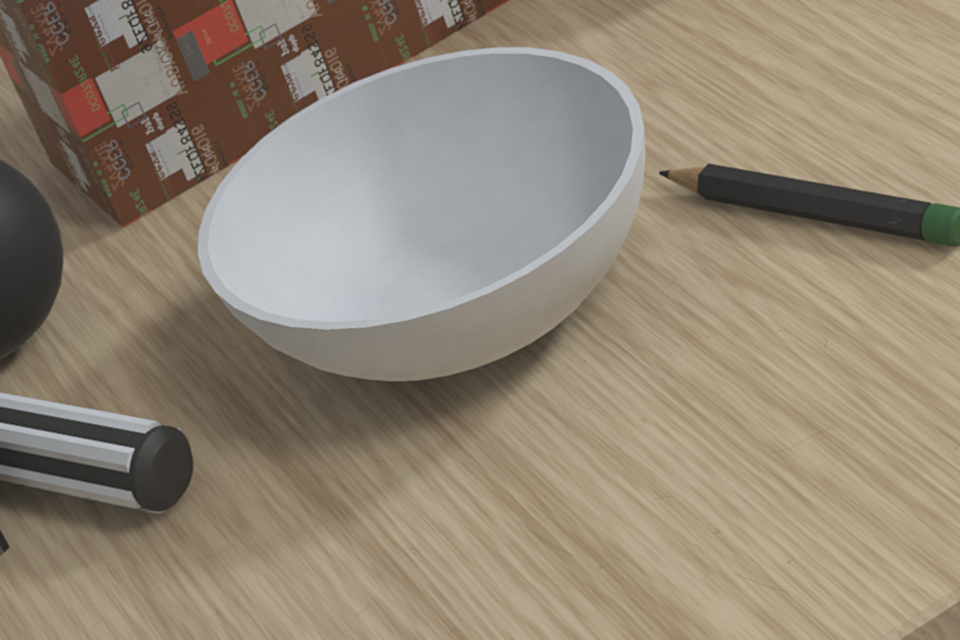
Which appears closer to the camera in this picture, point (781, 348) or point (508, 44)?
point (781, 348)

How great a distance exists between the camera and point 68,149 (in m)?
0.80

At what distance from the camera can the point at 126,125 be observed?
30.62 inches

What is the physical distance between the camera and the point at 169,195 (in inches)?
31.34

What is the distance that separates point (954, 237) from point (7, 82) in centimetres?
38.9

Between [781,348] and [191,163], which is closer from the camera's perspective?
[781,348]

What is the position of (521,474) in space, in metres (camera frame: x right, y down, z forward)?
(0.011, 0.040, 0.638)

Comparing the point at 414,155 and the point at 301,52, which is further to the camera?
the point at 301,52

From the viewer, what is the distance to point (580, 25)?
0.81 metres

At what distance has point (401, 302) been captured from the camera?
0.71 metres

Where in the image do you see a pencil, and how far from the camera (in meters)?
(823,202), 0.679 meters

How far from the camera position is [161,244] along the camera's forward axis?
778mm

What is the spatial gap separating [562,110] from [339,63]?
12.0 cm

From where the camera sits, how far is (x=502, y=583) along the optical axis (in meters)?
0.61

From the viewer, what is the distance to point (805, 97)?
2.420 ft

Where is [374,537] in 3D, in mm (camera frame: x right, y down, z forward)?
(-27, 56, 636)

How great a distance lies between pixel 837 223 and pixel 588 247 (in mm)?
82

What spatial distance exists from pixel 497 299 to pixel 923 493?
4.68 inches
